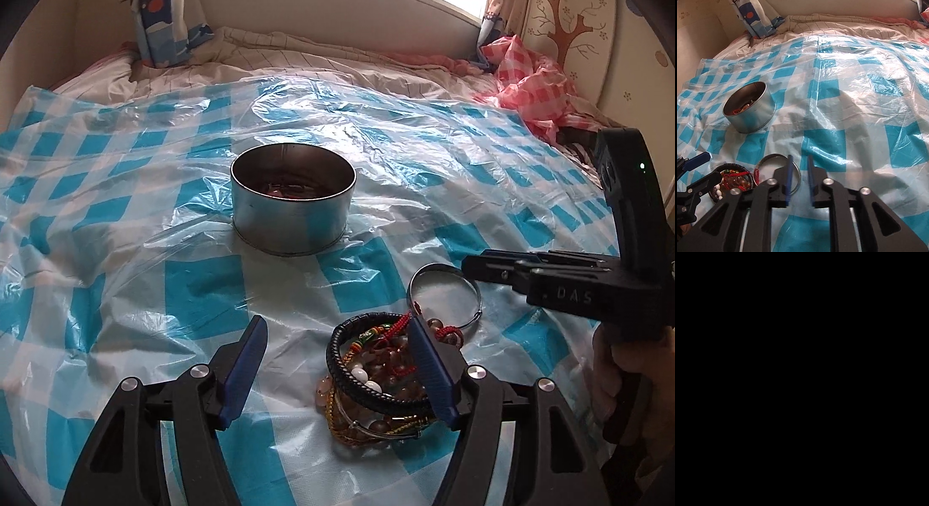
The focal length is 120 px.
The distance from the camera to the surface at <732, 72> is 454 millimetres.
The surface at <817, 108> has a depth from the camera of 173 millimetres.
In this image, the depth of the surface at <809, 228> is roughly 88 millimetres.
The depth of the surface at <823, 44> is 363 millimetres.
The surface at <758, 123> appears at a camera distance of 195 millimetres.
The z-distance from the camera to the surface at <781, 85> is 260 millimetres.
